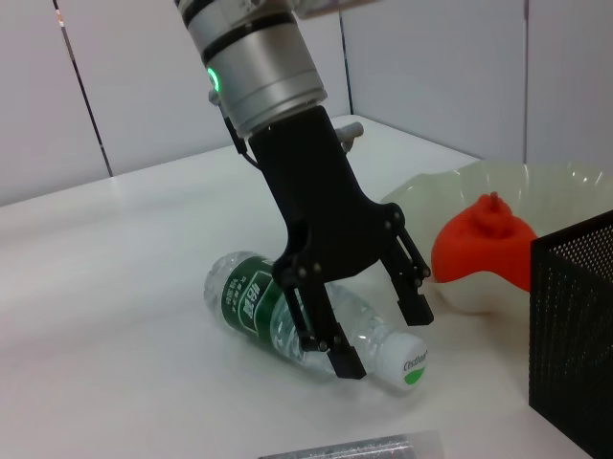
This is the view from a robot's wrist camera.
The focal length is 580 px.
Query: The fruit plate at (536, 183) — depth? [cm] Roughly is fine. Tell me briefly.
Result: The camera is 53 centimetres from the fruit plate at (536, 183).
Query: If you stretched a string from the fruit plate at (536, 183) straight to the point at (92, 288), how long would it be? [cm] Roughly is fine. Tell me briefly.
Result: My estimate is 42 centimetres.
Query: Depth reading at the point at (109, 345)? [cm] Roughly is fine. Tell me briefly.
Result: It's 46 centimetres away.
Query: how far apart the point at (361, 240) and the point at (109, 345)
[cm] Roughly is fine. Tell me briefly.
Result: It comes to 26 centimetres.
Query: At what distance from the camera does the orange at (484, 240) appear? [cm] Roughly is fine. Tell me briefly.
Result: Estimated at 42 centimetres.
